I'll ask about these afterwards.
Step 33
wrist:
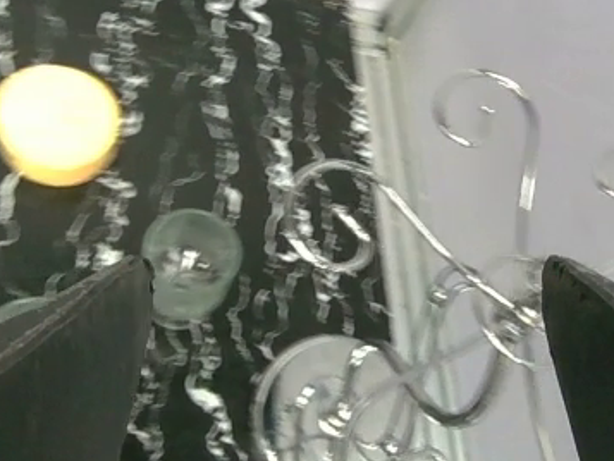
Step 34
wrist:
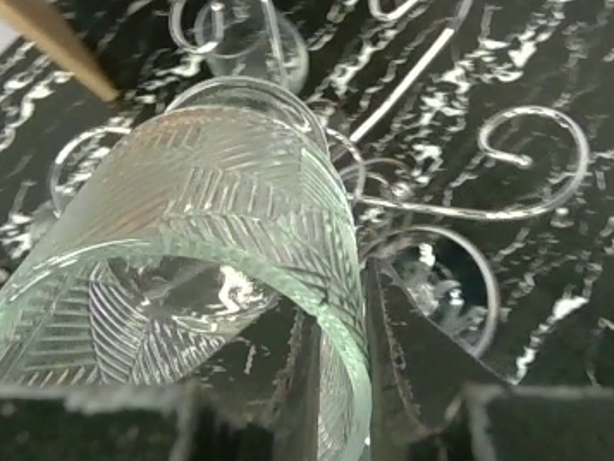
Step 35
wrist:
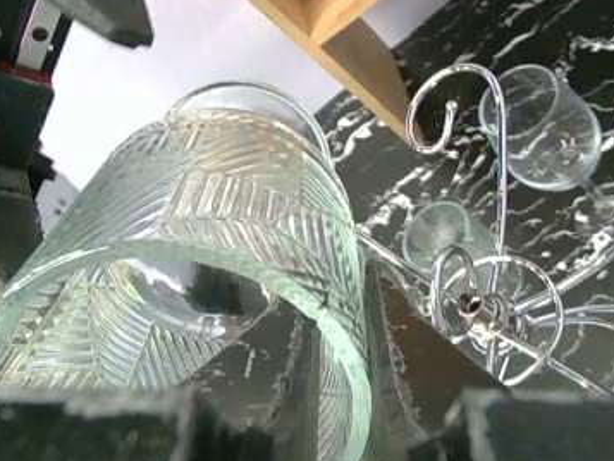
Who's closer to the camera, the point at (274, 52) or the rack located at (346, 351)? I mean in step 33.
The rack located at (346, 351) sits closer.
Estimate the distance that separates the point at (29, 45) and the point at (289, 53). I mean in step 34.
Best guess: 47.2 cm.
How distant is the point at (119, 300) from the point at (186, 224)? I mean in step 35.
Approximately 4.8 cm.
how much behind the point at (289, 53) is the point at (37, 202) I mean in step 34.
23.6 cm more distance.
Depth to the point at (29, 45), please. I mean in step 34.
The depth is 86.8 cm.
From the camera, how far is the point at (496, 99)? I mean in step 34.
64.0 cm from the camera.
